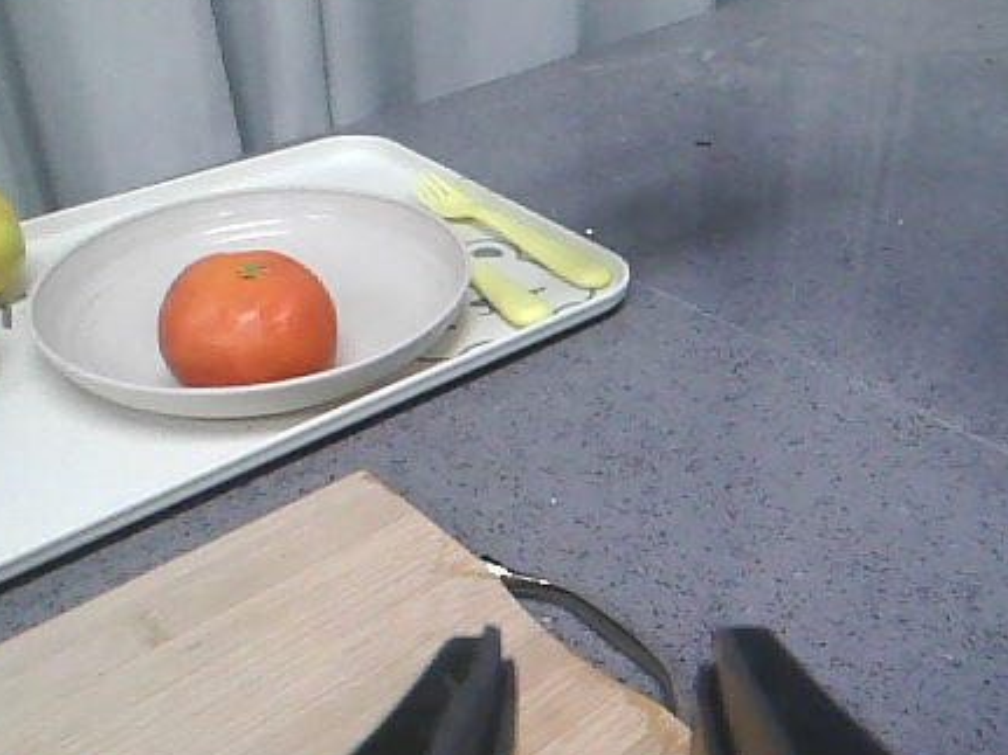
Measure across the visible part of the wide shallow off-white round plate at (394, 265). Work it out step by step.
True size ≈ 19.2 cm
Edge pixels: (32, 325), (465, 281)
Size in the image = √((465 − 32)² + (325 − 281)²) = 435 px
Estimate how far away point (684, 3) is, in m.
0.993
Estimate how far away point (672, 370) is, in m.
0.527
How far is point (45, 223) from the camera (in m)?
0.623
